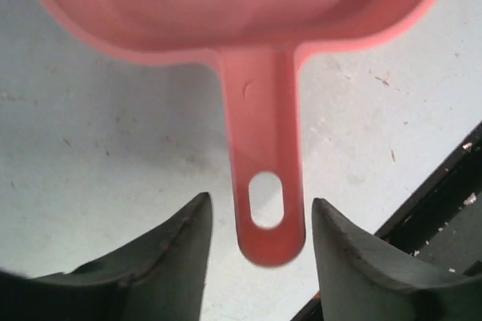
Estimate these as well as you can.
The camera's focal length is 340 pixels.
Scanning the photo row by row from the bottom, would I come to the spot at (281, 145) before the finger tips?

No.

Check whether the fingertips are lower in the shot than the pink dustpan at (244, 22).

Yes.

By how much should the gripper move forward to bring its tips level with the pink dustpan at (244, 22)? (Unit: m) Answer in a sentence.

The remaining forward travel before the fingers are even with the pink dustpan at (244, 22) is 0.052 metres.

